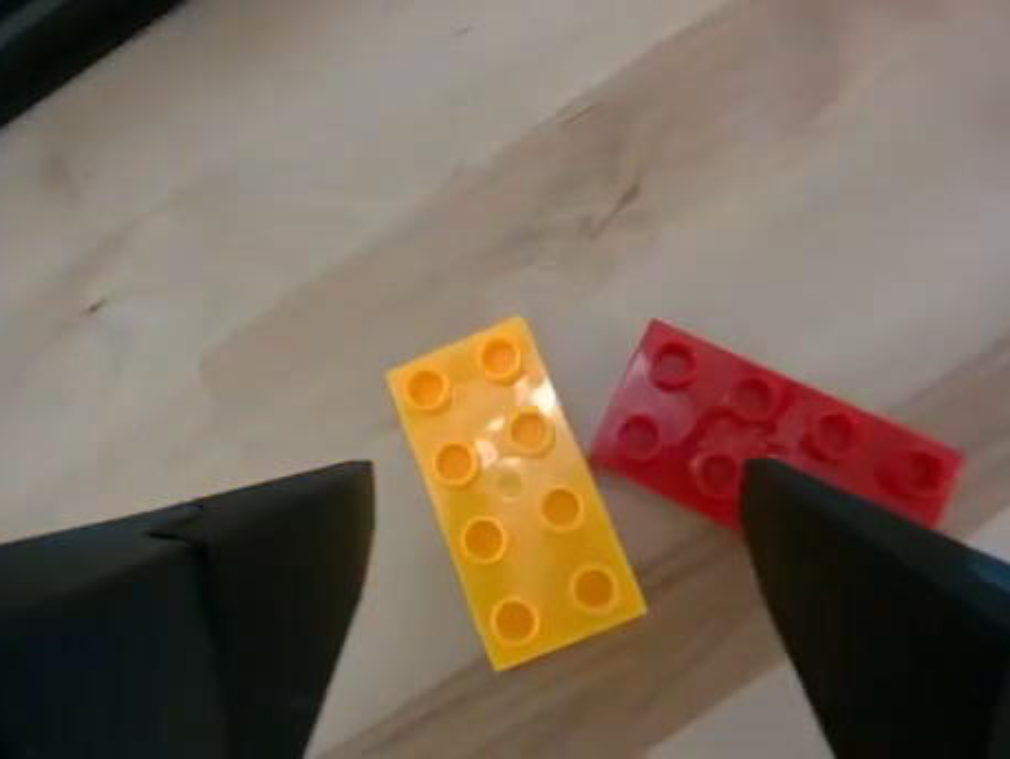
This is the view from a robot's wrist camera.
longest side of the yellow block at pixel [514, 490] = 6.6 cm
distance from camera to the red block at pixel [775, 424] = 14.1 cm
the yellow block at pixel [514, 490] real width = 3.2 cm
